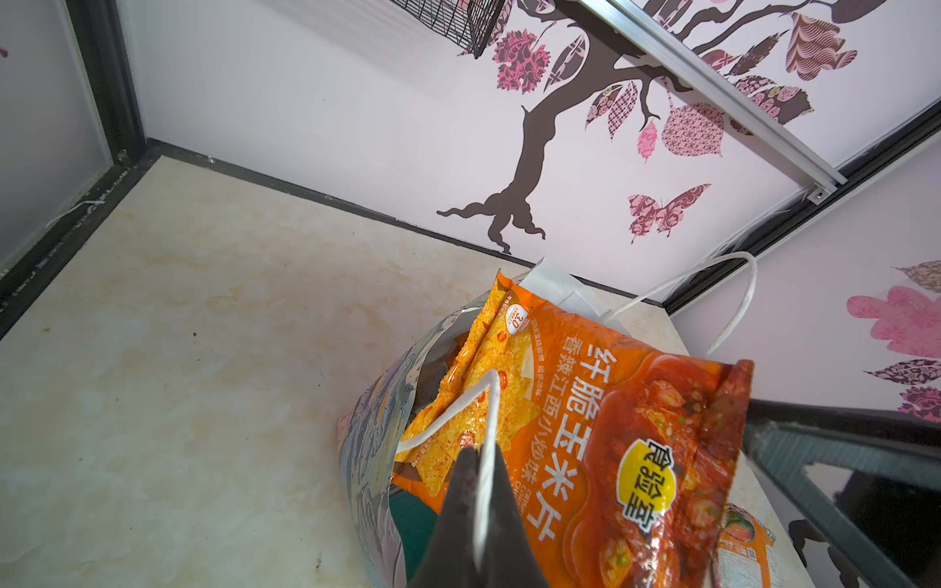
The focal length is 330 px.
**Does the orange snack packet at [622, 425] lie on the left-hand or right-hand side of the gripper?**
Right

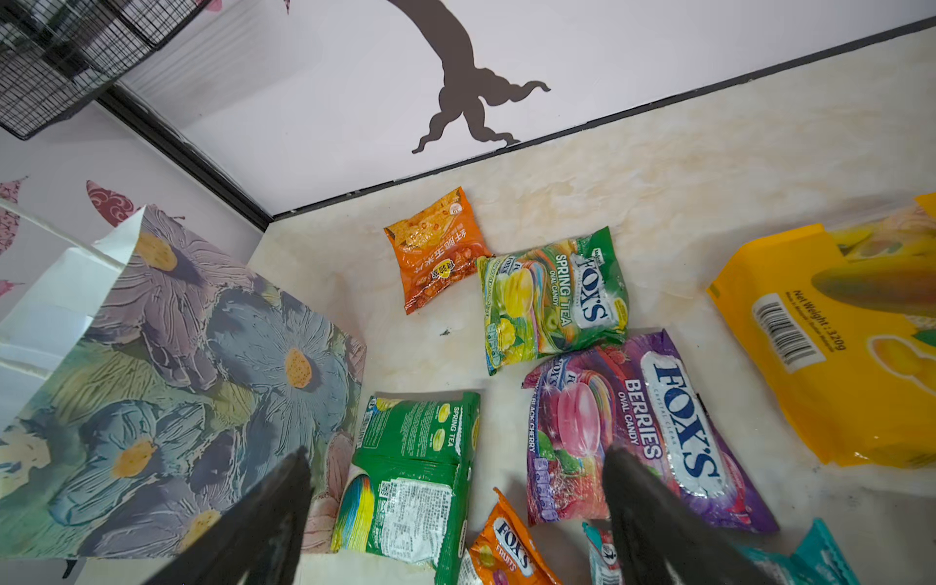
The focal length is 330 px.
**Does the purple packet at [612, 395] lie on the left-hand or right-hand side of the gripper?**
Right

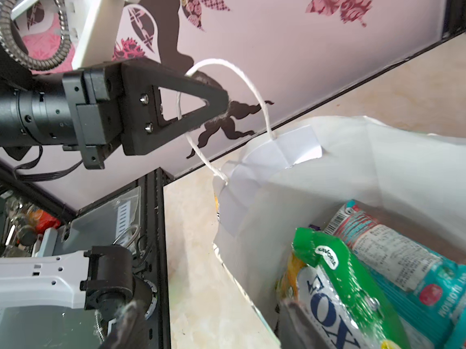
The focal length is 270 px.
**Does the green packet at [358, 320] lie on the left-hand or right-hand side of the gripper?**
Right

